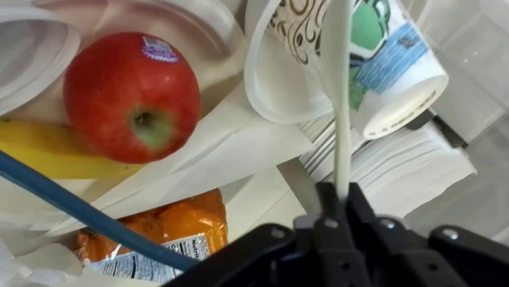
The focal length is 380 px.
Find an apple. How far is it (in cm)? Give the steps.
Position in the image: (131, 86)
Opposite edges: (63, 97), (199, 97)
Apparent span = 199 − 63 = 136 px
Physical span ≈ 7.1 cm
Depth = focal length × physical span / apparent span = 380 × 7.1 / 136 = 19.8 cm
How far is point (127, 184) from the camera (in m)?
0.29
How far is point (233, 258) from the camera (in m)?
0.11
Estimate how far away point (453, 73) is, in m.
0.43
